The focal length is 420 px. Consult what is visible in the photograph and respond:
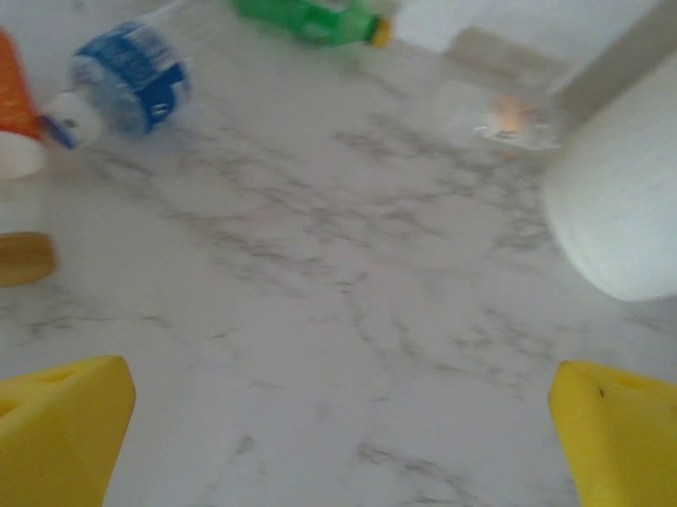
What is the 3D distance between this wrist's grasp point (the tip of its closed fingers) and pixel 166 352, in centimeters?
20.3

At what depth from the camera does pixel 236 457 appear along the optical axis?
256 mm

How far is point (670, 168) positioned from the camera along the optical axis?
36.3 centimetres

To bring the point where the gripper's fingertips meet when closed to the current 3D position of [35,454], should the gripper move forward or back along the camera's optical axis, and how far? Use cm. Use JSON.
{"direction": "back", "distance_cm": 2.8}

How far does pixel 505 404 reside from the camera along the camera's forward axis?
357mm

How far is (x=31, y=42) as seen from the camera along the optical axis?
302 millimetres

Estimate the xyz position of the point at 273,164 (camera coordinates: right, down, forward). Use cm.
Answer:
(-5.4, -7.4, 35.1)

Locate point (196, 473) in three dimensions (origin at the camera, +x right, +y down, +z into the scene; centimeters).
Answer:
(-8.4, 13.2, 24.4)

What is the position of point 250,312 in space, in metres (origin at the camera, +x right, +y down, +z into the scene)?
(-0.062, 0.043, 0.295)

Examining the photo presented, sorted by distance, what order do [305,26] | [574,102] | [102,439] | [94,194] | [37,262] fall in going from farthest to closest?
[574,102] → [305,26] → [94,194] → [37,262] → [102,439]

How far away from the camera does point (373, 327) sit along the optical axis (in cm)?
33.2

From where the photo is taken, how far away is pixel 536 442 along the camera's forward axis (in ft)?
1.168

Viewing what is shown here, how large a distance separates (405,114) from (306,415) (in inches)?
12.75

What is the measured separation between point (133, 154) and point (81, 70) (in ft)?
0.207

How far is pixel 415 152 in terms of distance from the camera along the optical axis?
0.430 meters

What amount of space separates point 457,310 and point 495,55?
0.359 meters

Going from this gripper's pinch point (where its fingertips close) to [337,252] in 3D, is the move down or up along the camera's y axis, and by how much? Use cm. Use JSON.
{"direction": "up", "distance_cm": 2.9}

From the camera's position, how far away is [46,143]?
27.9 cm

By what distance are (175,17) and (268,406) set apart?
34.1 cm

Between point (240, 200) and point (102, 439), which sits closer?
point (102, 439)

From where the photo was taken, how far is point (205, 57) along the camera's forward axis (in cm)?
36.4

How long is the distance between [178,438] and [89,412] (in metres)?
0.190

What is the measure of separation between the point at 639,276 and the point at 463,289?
205 millimetres

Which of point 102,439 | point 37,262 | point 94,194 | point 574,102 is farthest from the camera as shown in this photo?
point 574,102

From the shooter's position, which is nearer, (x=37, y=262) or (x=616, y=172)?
(x=37, y=262)

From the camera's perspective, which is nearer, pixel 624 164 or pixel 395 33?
pixel 624 164

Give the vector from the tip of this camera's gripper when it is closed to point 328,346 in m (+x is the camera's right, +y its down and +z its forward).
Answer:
(-0.007, 0.041, 0.214)
